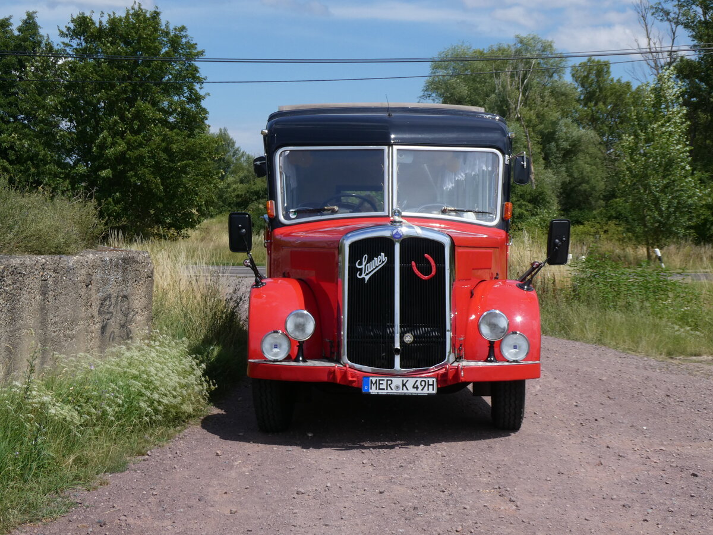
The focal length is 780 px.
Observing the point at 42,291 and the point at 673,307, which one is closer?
the point at 42,291

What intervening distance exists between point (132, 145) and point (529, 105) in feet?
104

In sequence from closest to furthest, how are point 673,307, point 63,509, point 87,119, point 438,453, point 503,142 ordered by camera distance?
point 63,509 → point 438,453 → point 503,142 → point 673,307 → point 87,119

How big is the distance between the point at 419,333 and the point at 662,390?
3.53 m

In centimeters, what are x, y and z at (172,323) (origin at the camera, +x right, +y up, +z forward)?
(-225, -68, 948)

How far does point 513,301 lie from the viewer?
6125mm

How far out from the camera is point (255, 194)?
50.9 metres

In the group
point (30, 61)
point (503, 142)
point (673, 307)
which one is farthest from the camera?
point (30, 61)

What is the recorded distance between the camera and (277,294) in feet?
20.1

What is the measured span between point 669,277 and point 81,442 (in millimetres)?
10099

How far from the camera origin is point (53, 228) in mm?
7016

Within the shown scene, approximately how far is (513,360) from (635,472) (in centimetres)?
117

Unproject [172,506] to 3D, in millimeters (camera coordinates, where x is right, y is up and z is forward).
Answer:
(-1051, -1362, 4438)

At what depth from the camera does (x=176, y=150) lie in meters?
27.6

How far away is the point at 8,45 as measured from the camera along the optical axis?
3709cm

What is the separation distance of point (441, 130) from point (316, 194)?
1256mm

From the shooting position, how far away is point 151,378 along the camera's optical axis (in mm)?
6191

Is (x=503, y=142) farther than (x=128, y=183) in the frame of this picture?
No

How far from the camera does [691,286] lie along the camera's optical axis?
1268 cm

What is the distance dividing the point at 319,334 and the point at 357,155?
174 cm

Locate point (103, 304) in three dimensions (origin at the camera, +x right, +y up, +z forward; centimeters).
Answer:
(-239, -35, 734)

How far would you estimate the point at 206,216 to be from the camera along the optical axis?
31.7 metres

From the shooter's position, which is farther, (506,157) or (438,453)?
(506,157)
